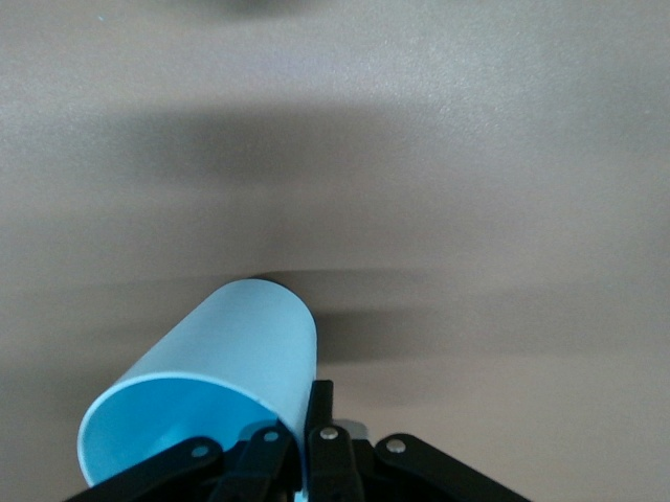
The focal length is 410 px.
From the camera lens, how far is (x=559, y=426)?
0.716ft

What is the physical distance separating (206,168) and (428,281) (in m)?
0.115

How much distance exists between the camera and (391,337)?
20.4cm

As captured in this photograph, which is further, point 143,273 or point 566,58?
point 143,273

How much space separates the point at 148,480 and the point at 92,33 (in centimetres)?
16.9

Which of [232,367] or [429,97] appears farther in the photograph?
[429,97]

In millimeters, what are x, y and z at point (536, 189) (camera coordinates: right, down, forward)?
(88, -28, 177)

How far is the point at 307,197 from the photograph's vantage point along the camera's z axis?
18.2cm

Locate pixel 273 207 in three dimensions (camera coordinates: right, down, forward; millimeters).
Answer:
(-29, -21, 184)

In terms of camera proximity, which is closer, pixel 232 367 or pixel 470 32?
pixel 232 367

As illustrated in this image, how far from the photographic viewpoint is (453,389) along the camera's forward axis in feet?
0.698

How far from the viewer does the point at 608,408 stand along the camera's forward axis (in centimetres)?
21.3

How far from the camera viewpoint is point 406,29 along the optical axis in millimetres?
159

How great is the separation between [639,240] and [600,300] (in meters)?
0.033

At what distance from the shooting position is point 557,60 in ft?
0.527

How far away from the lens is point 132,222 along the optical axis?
18.9 cm

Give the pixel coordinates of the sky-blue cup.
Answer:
[204,402]

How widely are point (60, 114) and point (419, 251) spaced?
170 millimetres
